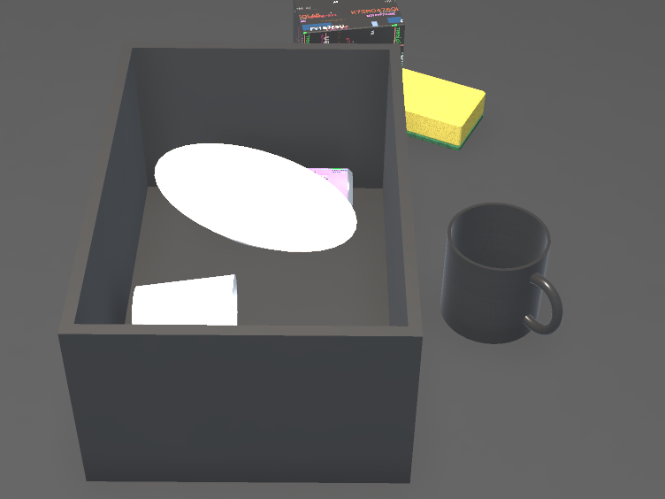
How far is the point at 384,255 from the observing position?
47.24 inches

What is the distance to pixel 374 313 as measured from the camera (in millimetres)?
1141

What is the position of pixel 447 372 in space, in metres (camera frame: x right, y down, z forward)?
(0.101, 0.108, 1.092)

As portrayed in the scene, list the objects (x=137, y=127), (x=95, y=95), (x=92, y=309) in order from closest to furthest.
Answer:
1. (x=92, y=309)
2. (x=137, y=127)
3. (x=95, y=95)

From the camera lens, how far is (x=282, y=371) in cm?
91.3

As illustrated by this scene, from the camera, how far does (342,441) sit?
0.968 metres

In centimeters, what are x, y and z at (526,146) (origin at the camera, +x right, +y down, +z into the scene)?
(20.8, -11.0, 133.5)

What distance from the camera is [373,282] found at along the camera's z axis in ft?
3.843

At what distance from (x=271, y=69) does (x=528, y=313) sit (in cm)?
33.1

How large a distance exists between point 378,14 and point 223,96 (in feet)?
0.558

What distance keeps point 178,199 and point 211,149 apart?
10.9cm

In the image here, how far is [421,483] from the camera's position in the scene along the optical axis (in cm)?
100.3

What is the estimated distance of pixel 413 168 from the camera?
4.280 feet

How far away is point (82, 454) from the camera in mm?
977

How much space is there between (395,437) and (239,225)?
0.258 meters

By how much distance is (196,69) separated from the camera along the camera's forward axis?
1.177 meters

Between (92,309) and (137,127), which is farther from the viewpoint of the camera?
(137,127)

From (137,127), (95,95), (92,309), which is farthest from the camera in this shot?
(95,95)

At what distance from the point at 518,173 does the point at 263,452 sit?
0.472 m

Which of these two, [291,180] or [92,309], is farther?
[291,180]

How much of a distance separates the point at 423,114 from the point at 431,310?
26.1cm

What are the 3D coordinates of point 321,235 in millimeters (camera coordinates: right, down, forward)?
(-10, -12, 1126)
